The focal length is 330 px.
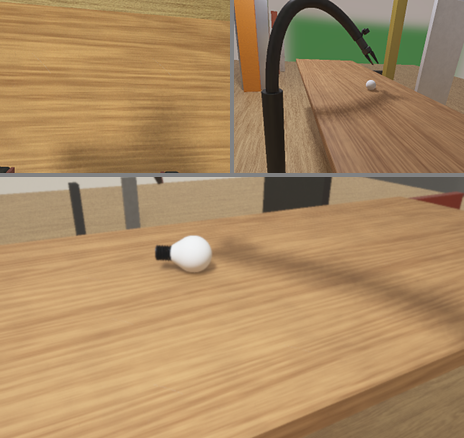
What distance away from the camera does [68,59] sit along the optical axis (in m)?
0.39

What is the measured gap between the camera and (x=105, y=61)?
15.91 inches

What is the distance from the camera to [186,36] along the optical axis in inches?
18.64

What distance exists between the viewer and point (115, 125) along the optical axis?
35.9cm

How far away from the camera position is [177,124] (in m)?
0.39

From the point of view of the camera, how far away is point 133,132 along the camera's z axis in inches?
14.22

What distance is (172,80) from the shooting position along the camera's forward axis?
0.42 metres

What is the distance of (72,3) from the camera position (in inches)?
54.64

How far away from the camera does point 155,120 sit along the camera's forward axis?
37.8cm
